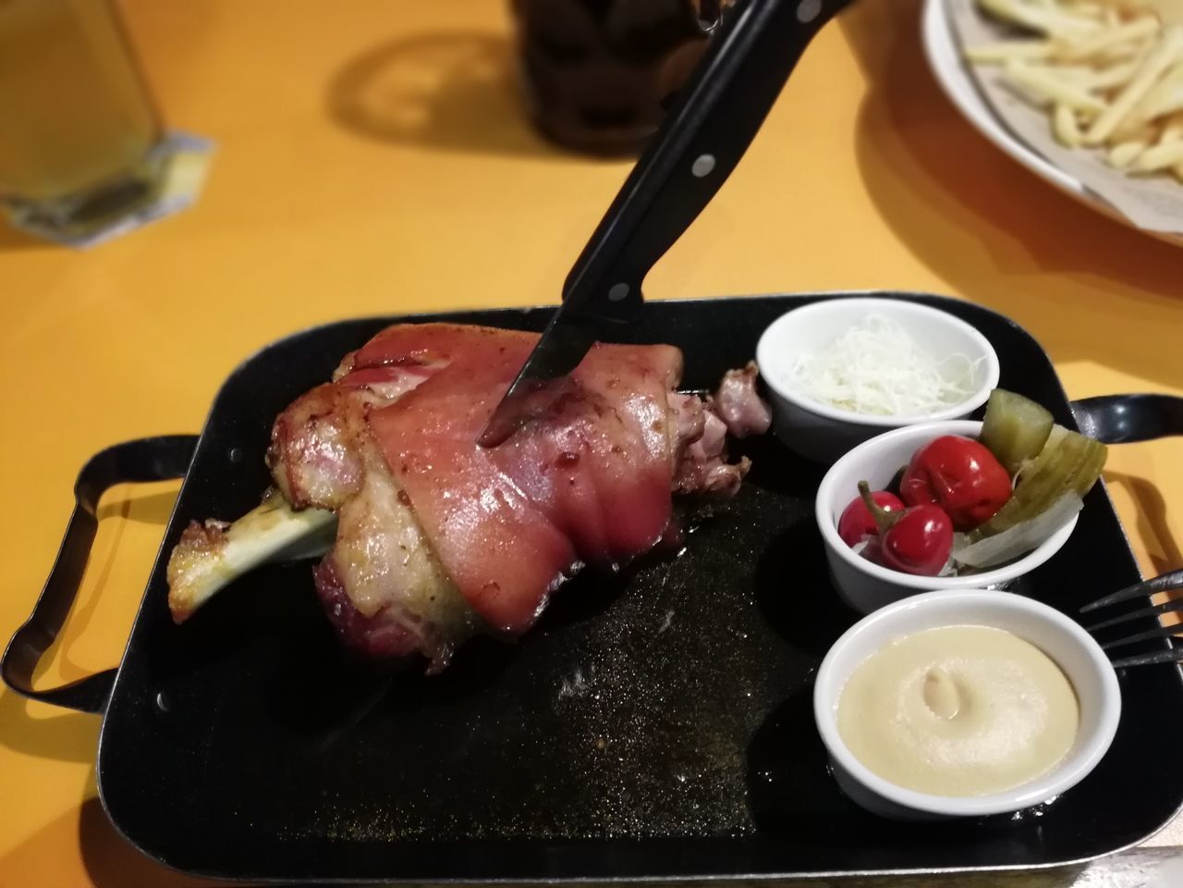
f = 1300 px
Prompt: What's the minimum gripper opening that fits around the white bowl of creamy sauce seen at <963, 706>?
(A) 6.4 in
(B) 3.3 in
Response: B

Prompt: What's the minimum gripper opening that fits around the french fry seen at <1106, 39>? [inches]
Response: 0.3 in

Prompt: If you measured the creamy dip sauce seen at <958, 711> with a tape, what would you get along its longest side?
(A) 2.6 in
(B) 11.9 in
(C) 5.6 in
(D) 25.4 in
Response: A

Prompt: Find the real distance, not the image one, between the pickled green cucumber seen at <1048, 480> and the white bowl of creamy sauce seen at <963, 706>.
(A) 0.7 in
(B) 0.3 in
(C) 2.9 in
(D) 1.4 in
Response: C

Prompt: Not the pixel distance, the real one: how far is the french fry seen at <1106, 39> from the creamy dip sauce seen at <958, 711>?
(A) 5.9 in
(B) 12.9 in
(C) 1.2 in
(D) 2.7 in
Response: B

